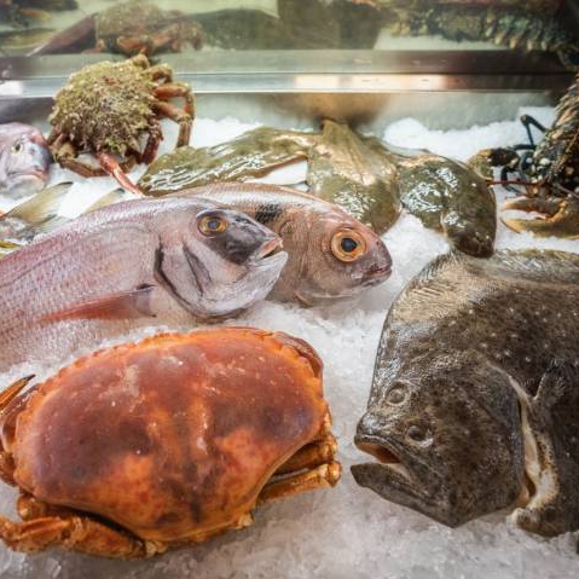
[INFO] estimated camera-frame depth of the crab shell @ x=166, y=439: 26.1 cm.
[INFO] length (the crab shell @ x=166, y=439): 16.4 cm.
